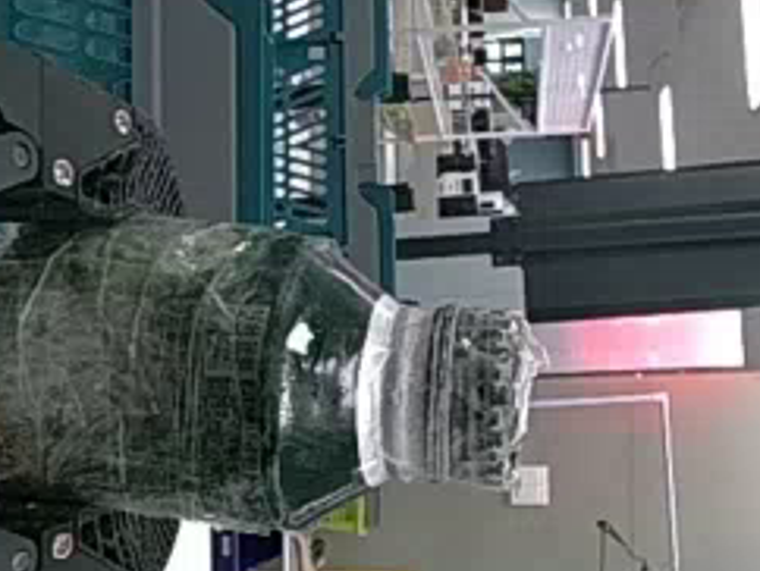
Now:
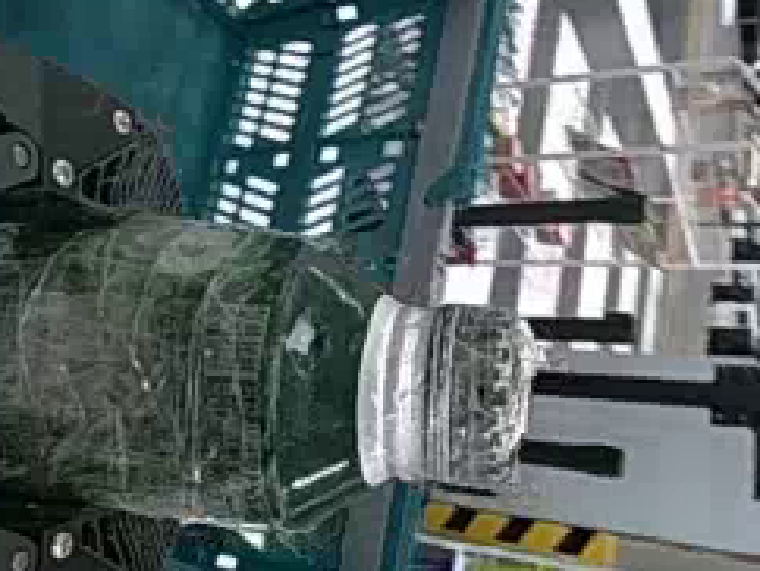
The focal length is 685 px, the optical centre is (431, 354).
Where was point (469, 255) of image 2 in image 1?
hidden
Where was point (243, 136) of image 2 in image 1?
hidden
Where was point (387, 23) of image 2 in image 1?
out of view
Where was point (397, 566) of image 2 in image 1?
hidden
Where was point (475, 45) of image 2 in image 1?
out of view
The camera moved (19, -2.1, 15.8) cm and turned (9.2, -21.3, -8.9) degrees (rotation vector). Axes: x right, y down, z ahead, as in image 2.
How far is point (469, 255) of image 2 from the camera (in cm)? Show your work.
Match in image 1: hidden, so can't triangulate
Estimated depth ≈ 260.8 cm
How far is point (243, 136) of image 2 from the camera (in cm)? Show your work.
Match in image 1: hidden, so can't triangulate
Estimated depth ≈ 54.3 cm
